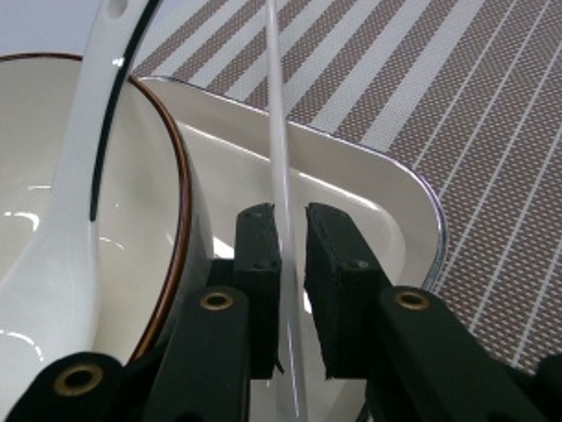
sensor-to-square plate at column 384, row 187 distance	14 cm
sensor-to-point column 65, row 157 distance	10 cm
measured depth of the spoon at column 61, row 222	10 cm
further back: point column 459, row 100 or point column 433, row 214	point column 459, row 100
depth of point column 4, row 327	11 cm
